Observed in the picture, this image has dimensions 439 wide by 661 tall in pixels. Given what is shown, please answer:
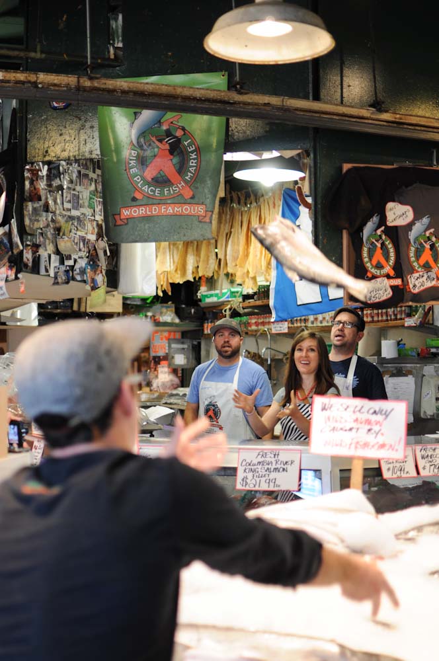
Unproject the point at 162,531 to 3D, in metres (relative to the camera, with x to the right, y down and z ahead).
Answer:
(-0.10, 0.34, 1.25)

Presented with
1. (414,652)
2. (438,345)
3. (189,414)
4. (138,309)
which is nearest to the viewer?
(414,652)

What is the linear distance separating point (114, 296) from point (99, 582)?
22.9ft

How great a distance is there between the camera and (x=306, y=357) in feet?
13.9

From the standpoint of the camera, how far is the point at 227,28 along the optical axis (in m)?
3.00

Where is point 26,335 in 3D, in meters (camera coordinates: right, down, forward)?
(-2.50, 0.06, 9.62)

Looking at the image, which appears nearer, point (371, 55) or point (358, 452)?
point (358, 452)

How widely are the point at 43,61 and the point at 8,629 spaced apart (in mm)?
4126

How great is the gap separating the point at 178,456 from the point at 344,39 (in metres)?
4.08

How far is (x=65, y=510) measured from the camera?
1.24 m

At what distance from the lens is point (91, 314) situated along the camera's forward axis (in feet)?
28.6

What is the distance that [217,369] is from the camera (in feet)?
17.4

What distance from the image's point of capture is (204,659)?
5.70 ft

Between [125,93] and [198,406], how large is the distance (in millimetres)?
2413

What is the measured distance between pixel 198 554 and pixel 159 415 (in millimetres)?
4415

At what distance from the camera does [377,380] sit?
474cm

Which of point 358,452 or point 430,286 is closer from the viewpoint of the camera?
point 358,452

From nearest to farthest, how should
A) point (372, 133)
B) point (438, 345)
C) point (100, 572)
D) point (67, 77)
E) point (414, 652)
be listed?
point (100, 572)
point (414, 652)
point (67, 77)
point (372, 133)
point (438, 345)

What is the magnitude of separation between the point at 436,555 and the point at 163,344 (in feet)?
28.3

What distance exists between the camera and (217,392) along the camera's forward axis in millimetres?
5230

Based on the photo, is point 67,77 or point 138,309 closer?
point 67,77

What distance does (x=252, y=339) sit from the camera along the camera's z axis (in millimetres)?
10523

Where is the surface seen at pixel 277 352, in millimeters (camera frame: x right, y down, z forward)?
(796, 305, 10188)
